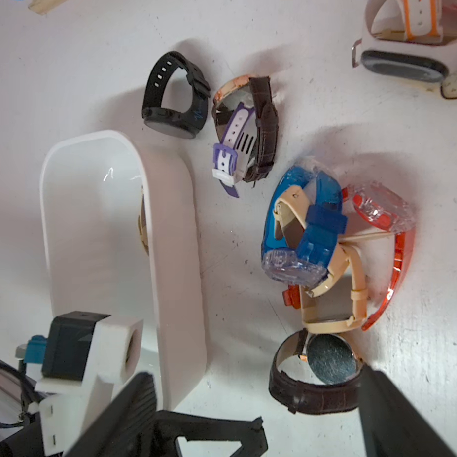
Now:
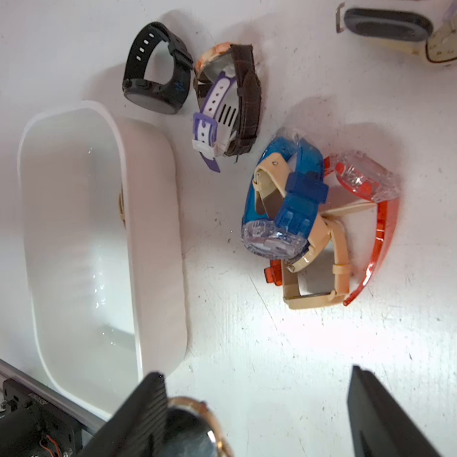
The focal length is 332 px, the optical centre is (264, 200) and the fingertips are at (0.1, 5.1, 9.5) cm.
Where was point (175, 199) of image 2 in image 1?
[193, 222]
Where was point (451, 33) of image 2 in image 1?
out of view
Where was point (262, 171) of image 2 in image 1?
[282, 203]
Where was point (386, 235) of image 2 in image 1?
[403, 264]
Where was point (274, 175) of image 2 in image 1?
[294, 207]
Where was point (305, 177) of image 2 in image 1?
[324, 209]
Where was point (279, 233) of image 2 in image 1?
[300, 264]
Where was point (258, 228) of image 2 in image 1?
[280, 258]
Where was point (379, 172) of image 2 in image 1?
[395, 203]
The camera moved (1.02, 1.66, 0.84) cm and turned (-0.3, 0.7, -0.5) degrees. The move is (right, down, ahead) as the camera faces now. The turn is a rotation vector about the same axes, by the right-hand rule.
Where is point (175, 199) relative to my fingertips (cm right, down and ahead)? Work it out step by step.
Same point in image 1: (193, 222)
Lens distortion: small, but non-square pixels can throw off triangulation
Depth by eye ≈ 29.5 cm
Right of the camera = (x - centre x) * depth / focal length = (175 - 264) * 29.5 / 332 = -7.9 cm
Down from the camera = (y - centre y) * depth / focal length = (199 - 200) * 29.5 / 332 = -0.1 cm
From the fingertips = (right, down, depth) - fingertips = (-7.9, -0.1, 29.5) - (0.1, 5.1, 9.5) = (-8.0, -5.2, 20.0) cm
Between the fingers? no
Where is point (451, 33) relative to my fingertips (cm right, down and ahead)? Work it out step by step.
Same point in image 1: out of view, so can't triangulate
Depth by eye ≈ 17.3 cm
Right of the camera ≈ 9.8 cm
Down from the camera ≈ -8.1 cm
From the fingertips = (right, down, depth) - fingertips = (9.8, -8.1, 17.3) - (0.1, 5.1, 9.5) = (9.7, -13.2, 7.8) cm
Between the fingers? no
